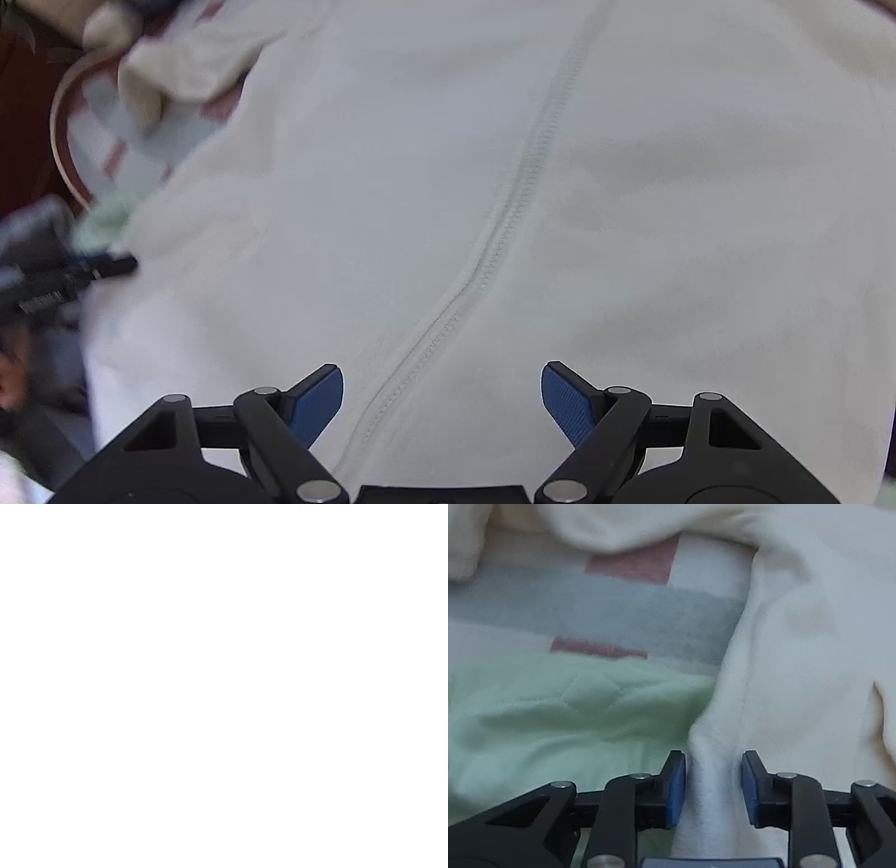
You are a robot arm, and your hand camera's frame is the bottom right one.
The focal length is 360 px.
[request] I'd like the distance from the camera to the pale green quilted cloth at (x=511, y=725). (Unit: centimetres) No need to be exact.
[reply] About 17 cm
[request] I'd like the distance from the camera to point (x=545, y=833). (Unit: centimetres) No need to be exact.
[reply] About 7 cm
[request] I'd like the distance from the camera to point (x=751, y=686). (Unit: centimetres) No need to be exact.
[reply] About 17 cm
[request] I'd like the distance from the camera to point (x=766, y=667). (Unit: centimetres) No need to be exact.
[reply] About 18 cm
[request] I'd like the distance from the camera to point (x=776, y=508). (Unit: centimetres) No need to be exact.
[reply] About 29 cm
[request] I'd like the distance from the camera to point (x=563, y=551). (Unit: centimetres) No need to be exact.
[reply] About 26 cm
